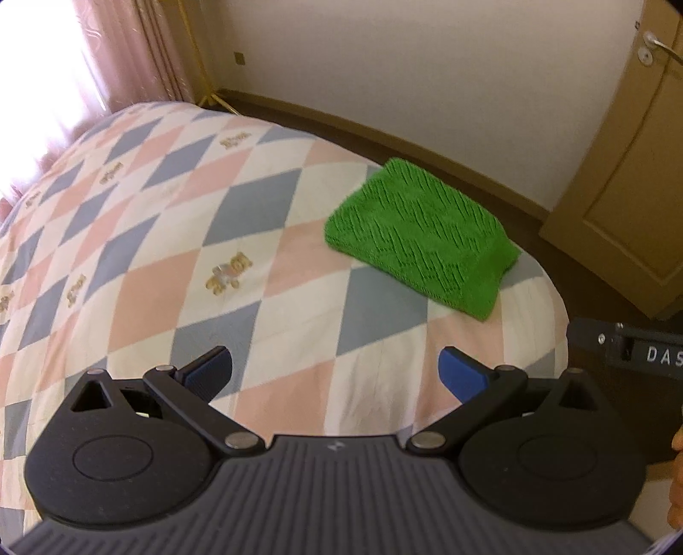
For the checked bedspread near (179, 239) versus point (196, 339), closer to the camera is point (196, 339).
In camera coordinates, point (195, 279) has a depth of 47.1 cm.
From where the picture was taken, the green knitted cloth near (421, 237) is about 49.0 cm away.
